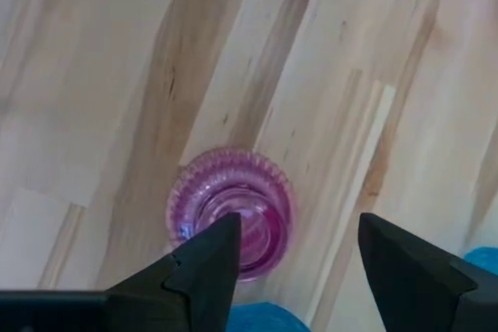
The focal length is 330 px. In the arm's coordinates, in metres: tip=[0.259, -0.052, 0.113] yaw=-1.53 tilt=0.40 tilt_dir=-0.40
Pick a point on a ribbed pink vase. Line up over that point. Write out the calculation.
Ribbed pink vase: pixel (230, 182)
Where the gripper would land: (258, 199)
Gap right in the picture ≈ -0.020 m
Gap up in the picture ≈ 0.014 m
Picture right, in the arm's axes = (cos(yaw), sin(yaw)) = (cos(-1.53), sin(-1.53)) = (0.041, -0.999)
Picture up, in the arm's axes = (-sin(yaw), cos(yaw)) = (0.999, 0.041)
Move = gap right * picture right + gap up * picture up = -0.020 * (0.041, -0.999) + 0.014 * (0.999, 0.041) = (0.013, 0.021) m
Goal = tip + move = (0.259, -0.052) + (0.013, 0.021) = (0.272, -0.031) m
Length of the move = sqrt(0.013^2 + 0.021^2) = 0.025 m
Lined up before the move (within 0.02 m)? 0.025 >= 0.02, so no
